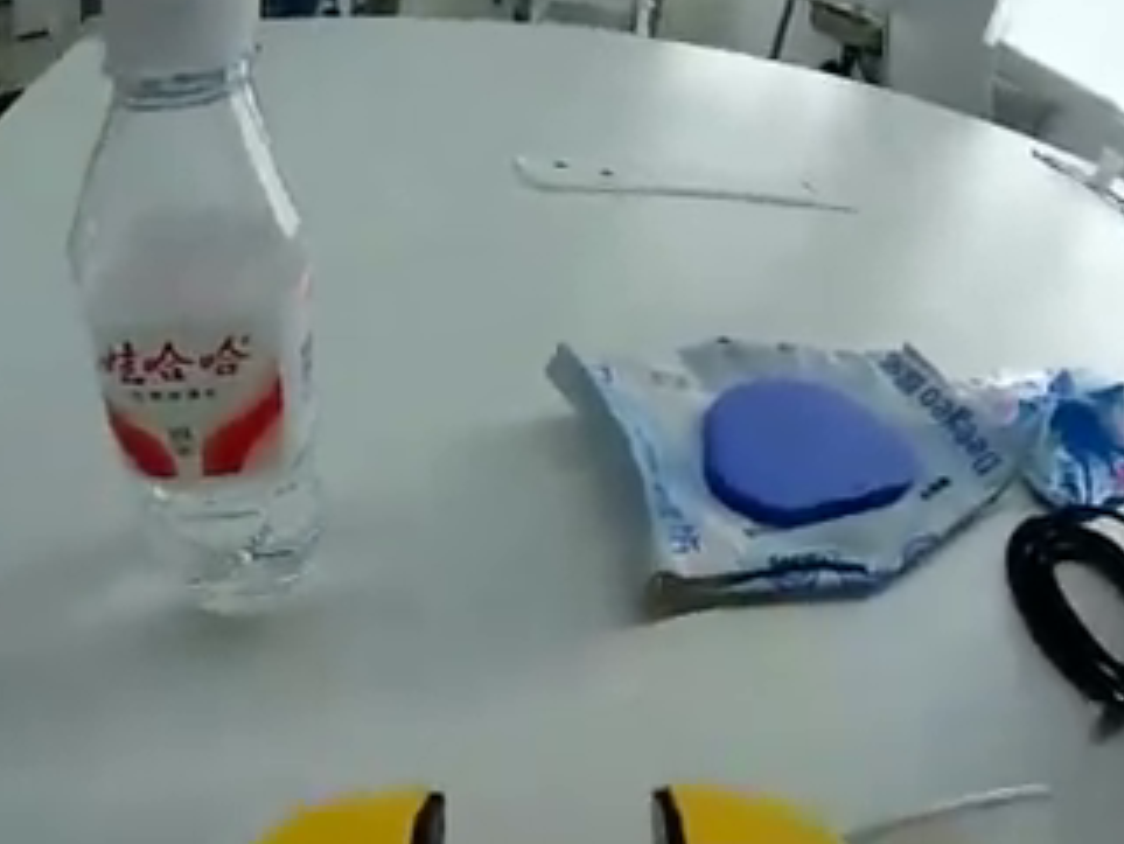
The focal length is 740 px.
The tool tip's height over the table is 7.0 cm.
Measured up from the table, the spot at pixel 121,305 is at 11.2 cm.
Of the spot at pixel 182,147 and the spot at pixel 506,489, the spot at pixel 506,489 is lower.
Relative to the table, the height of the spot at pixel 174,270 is 11.9 cm.
